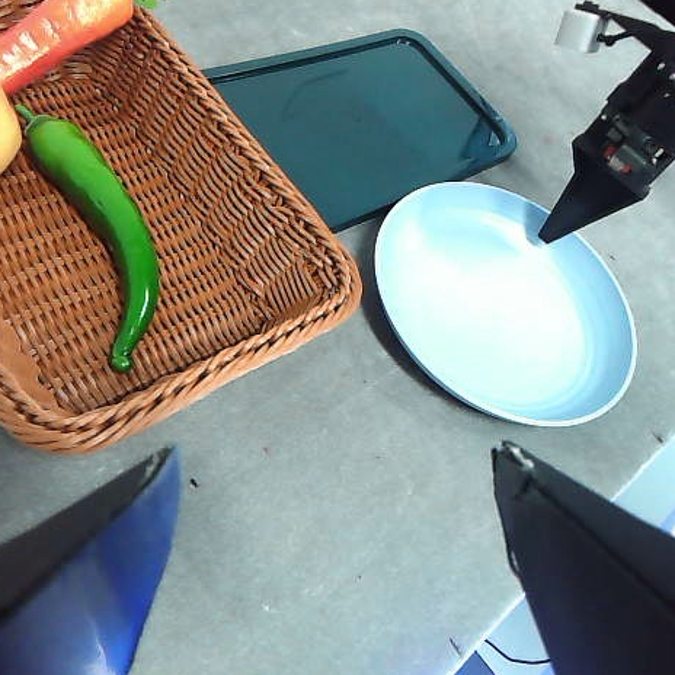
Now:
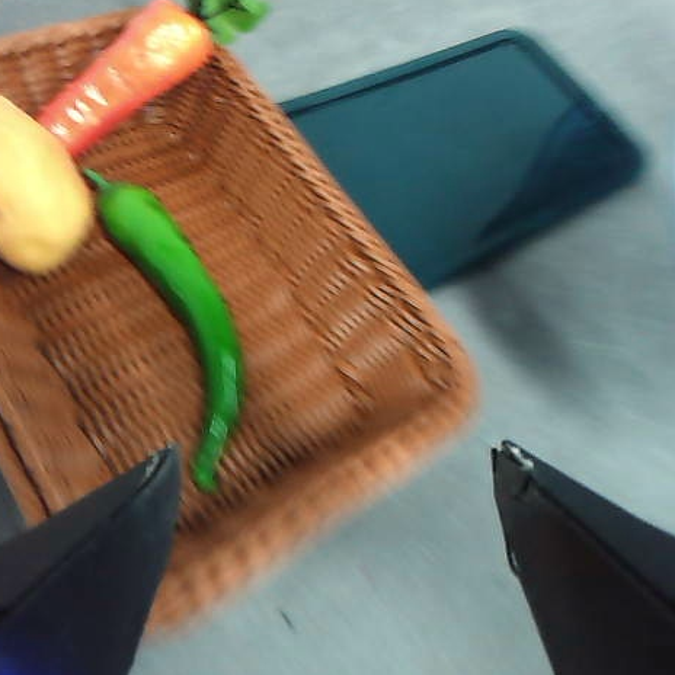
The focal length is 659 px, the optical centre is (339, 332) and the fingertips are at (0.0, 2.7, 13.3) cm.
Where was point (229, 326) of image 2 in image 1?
[146, 239]
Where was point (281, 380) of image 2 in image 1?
[191, 291]
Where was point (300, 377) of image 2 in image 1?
[208, 288]
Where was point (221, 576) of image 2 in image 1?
[135, 416]
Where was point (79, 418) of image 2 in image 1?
[5, 313]
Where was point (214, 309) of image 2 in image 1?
[133, 224]
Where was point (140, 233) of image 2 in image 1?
[66, 157]
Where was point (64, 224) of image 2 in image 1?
out of view
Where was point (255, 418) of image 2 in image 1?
[168, 319]
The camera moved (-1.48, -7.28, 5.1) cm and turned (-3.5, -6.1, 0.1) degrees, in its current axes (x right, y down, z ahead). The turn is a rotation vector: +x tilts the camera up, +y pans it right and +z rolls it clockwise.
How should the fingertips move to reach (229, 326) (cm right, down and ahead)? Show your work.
Same point in image 1: (146, 239)
Lens distortion: small
Corrected for the turn = (146, 239) rotated by (3.5, 6.1, -0.1) degrees = (218, 201)
Parallax in y = 201 - 326 = -125 px
Pixels from centre = 201 - 332 = -131 px
Depth = (focal length * move down - pixels from centre * move ahead) / parallax = (659 * (-7.28) - (-131) * 5.1) / (-125) = (-4797.52 - (-668.1)) / (-125) = -4129.42 / (-125) = 33.0 cm
Right of the camera = (x - centre x) * depth / focal length = (229 - 339) * 33.0 / 659 = -5.5 cm
Down from the camera = (y - centre y) * depth / focal length = (326 - 332) * 33.0 / 659 = -0.3 cm
Offset = (right, down, depth) - fingertips = (-5.5, -0.3, 33.0) - (0.0, 2.7, 13.3) = (-5.5, -3.0, 19.7) cm
Is that point where the fingertips would close? no
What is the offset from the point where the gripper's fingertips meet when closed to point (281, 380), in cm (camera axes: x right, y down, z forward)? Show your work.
Same point in image 1: (191, 291)
Lens distortion: small
Corrected for the turn = (191, 291) rotated by (3.5, 6.1, -0.1) degrees = (263, 252)
Parallax in y = 252 - 380 = -128 px
Pixels from centre = 252 - 332 = -80 px
Depth = (focal length * move down - pixels from centre * move ahead) / parallax = (659 * (-7.28) - (-80) * 5.1) / (-128) = (-4797.52 - (-408)) / (-128) = -4389.52 / (-128) = 34.3 cm
Right of the camera = (x - centre x) * depth / focal length = (281 - 339) * 34.3 / 659 = -3.0 cm
Down from the camera = (y - centre y) * depth / focal length = (380 - 332) * 34.3 / 659 = 2.5 cm
Offset = (right, down, depth) - fingertips = (-3.0, 2.5, 34.3) - (0.0, 2.7, 13.3) = (-3.0, -0.2, 21.0) cm
Is that point where the fingertips would close? no
